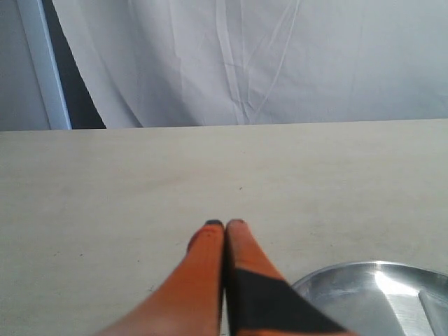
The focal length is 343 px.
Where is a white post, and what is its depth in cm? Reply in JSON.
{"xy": [43, 66], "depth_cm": 99.5}
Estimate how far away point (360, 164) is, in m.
0.563
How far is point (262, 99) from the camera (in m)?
0.812
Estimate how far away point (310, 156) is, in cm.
58.4
